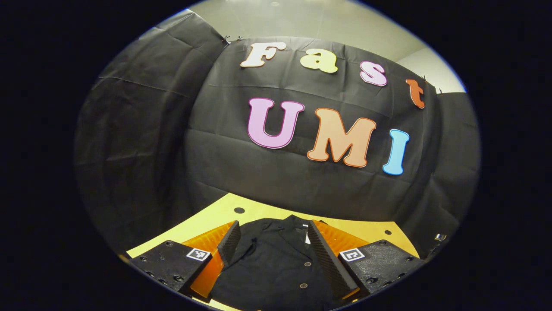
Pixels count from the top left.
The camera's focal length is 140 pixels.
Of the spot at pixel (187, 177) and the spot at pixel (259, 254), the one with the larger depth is the spot at pixel (187, 177).
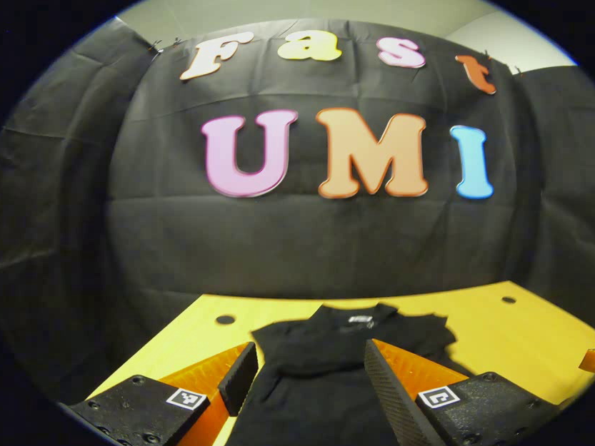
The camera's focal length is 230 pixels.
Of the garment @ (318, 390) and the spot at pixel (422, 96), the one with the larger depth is the spot at pixel (422, 96).
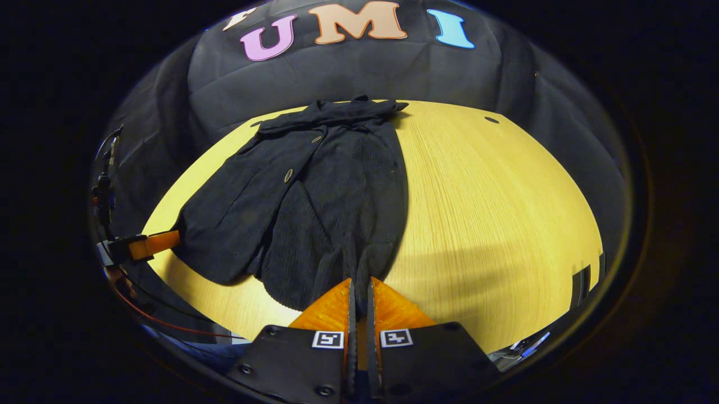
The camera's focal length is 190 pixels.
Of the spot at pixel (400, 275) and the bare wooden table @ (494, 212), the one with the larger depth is the bare wooden table @ (494, 212).
